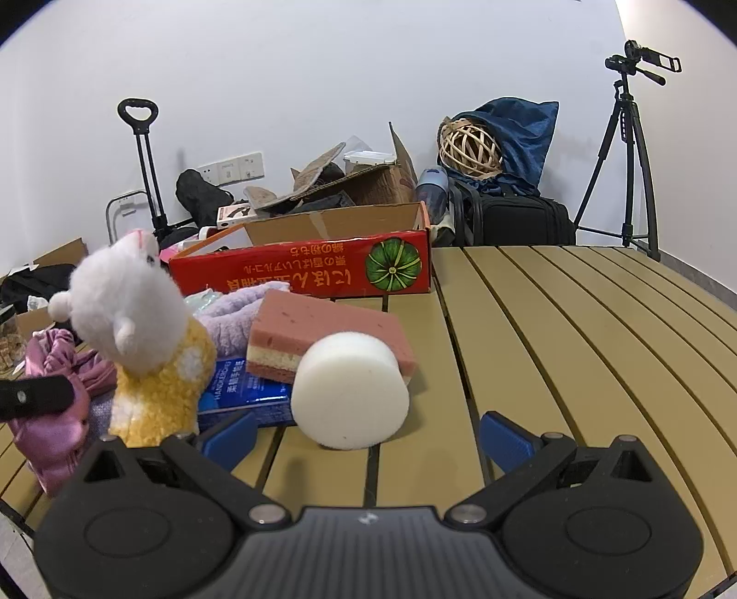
Operator: Do you see a white foam puck anywhere?
Robot: Yes
Operator: Point to the red cardboard box, then give the depth in inches. It may not be in the frame, in which case answer "N/A".
Robot: (304, 272), 15 in
Operator: I want to know how far the white plush toy is from the camera. Report lengths in inches. It may not be in the frame, in which case answer "N/A".
Robot: 5 in
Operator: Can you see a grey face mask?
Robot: No
